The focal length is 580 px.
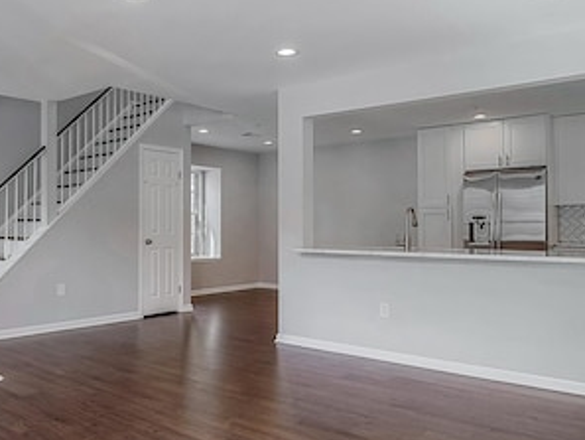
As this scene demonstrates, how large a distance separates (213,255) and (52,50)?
6188mm

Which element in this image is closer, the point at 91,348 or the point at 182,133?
the point at 91,348

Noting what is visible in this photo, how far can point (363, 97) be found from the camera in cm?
541

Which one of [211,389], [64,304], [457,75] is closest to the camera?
[211,389]

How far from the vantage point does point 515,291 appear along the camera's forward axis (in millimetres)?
4755

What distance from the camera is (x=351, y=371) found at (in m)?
4.84

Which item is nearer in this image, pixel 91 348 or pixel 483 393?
pixel 483 393

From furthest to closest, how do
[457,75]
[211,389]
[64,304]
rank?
[64,304] > [457,75] > [211,389]

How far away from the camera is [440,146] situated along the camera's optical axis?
7.73 metres

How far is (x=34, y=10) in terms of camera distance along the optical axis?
3538 mm

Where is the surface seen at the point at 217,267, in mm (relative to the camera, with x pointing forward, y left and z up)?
(10224, 1374, -843)

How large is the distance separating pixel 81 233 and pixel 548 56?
4.80m

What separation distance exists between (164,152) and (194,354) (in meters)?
3.13

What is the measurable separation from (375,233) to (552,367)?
4953 mm

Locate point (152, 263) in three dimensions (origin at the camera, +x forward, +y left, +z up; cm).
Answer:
(736, 185, -57)

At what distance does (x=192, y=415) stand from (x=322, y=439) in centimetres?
83

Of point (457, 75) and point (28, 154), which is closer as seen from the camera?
point (457, 75)

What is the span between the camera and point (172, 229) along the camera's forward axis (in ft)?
25.0

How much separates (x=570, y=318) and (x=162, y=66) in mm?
3715

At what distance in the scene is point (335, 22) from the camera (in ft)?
13.2

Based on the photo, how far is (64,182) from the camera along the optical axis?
270 inches

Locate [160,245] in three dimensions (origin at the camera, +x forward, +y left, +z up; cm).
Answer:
(748, 177, -34)

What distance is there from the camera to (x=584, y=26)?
14.4 ft
